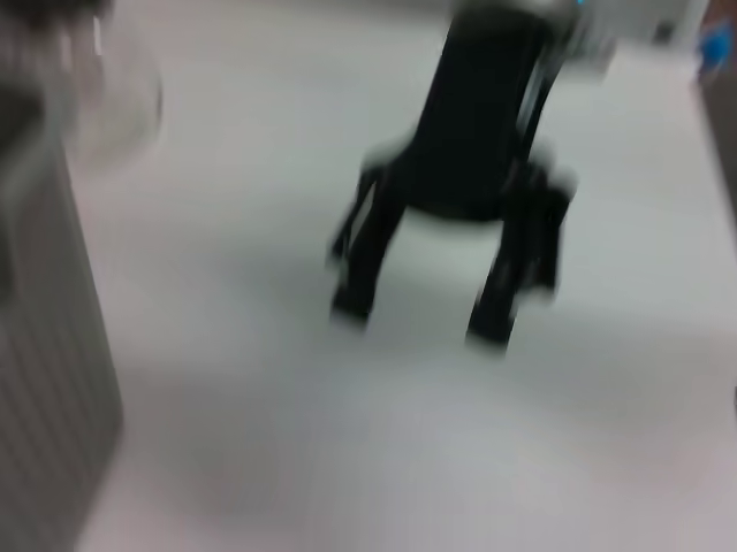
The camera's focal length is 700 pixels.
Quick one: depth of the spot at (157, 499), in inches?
The depth is 13.9in.
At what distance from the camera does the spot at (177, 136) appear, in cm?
Estimated at 61.5cm.
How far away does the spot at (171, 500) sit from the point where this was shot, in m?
The spot at (171, 500) sits about 0.354m away.
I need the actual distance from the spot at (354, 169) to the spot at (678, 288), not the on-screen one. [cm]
They're about 26.7cm apart.
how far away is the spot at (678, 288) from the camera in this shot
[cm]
The spot at (678, 288) sits about 49.9cm away.
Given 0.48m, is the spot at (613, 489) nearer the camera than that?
Yes
